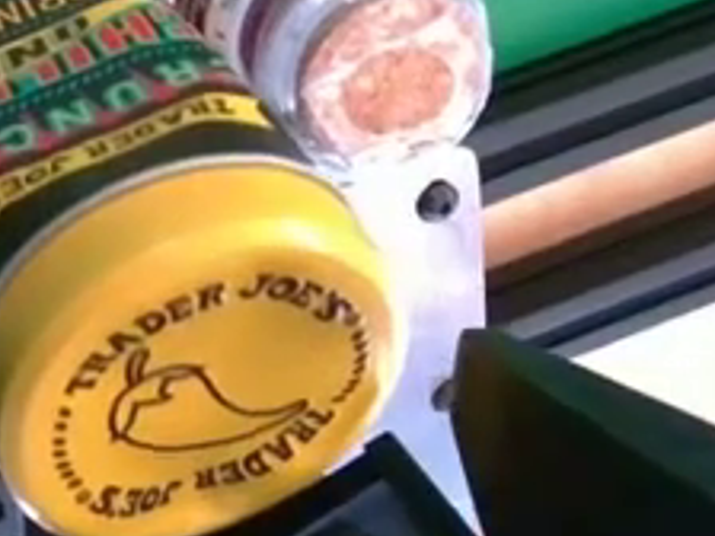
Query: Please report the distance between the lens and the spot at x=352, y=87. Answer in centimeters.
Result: ~16.3 cm
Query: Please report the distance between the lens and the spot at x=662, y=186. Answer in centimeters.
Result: ~28.4 cm
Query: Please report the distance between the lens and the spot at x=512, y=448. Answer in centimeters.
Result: ~10.1 cm
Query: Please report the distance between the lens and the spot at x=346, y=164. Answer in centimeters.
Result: ~17.1 cm
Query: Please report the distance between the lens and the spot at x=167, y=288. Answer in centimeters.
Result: ~10.2 cm
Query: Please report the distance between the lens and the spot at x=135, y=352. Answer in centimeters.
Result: ~10.4 cm
